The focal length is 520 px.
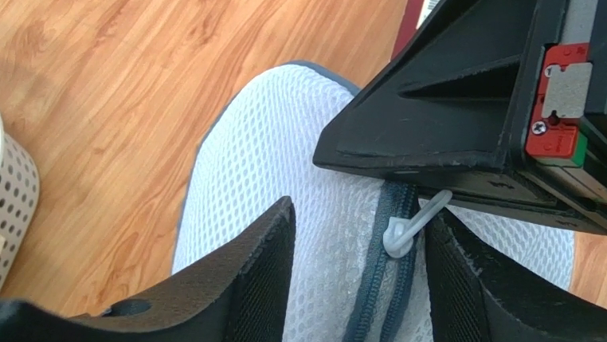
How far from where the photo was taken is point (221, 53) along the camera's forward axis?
44.3 cm

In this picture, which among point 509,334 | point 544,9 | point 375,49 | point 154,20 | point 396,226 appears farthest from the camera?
point 154,20

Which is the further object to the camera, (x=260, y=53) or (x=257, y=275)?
(x=260, y=53)

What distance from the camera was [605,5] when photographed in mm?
74

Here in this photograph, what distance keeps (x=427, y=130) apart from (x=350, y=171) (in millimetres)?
29

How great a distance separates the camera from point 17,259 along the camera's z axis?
1.355 feet

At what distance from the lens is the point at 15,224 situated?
1.278ft

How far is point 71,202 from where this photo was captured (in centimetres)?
42.1

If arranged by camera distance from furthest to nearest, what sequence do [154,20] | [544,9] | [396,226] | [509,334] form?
[154,20] > [396,226] > [544,9] > [509,334]

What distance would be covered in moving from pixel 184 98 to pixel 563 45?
1.257 feet

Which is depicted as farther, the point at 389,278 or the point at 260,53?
the point at 260,53

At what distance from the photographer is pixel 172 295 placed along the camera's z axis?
8.5 cm

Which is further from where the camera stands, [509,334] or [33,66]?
[33,66]

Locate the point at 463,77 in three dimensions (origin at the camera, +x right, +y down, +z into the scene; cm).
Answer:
(3.6, -2.1, 11.4)

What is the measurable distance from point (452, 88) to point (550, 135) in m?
0.04

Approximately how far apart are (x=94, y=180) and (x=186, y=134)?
7.8 centimetres

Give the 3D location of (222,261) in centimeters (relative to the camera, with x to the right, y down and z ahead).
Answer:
(-1.5, 1.7, 10.2)

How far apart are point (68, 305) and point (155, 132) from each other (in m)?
0.14

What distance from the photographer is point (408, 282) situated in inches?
5.35

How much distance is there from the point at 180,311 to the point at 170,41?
41.1cm

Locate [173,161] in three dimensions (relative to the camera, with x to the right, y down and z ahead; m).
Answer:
(-0.100, -0.008, 0.419)

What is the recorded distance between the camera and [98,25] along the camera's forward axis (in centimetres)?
47.0

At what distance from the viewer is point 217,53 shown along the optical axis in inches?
17.47
